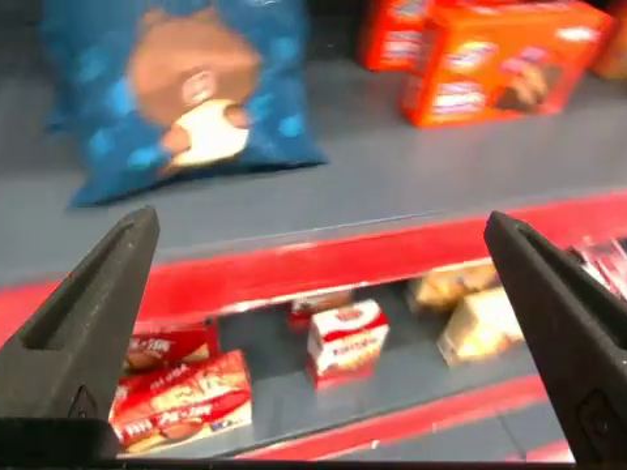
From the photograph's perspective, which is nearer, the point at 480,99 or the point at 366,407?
the point at 480,99

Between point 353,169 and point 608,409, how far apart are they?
30.6cm

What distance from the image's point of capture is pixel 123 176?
0.30m

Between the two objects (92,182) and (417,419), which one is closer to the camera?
(92,182)

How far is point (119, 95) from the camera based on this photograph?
279 mm

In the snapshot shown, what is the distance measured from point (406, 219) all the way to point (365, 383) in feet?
1.41

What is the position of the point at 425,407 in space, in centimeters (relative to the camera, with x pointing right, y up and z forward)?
(17.4, -27.2, 67.8)

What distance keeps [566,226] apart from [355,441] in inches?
17.29

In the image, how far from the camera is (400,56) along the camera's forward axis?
51.4cm

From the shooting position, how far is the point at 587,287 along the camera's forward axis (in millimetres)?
92

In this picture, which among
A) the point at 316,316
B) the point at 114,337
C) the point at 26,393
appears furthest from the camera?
the point at 316,316

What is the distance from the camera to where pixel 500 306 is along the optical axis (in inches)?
25.27

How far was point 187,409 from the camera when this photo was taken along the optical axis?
1.745ft

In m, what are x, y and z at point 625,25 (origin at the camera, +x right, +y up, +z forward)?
(0.361, 0.244, 0.510)

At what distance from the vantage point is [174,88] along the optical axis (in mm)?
293

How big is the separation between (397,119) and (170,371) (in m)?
0.42

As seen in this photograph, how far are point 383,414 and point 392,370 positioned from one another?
0.07 metres

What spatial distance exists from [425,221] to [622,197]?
0.19 metres

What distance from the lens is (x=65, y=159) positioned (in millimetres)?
349

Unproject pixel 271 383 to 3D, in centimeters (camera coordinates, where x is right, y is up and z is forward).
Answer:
(-6.7, -23.0, 66.1)

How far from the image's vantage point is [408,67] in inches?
20.64

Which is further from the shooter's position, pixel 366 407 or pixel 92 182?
pixel 366 407

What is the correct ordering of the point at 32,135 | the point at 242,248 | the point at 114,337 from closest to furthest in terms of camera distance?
the point at 114,337, the point at 242,248, the point at 32,135
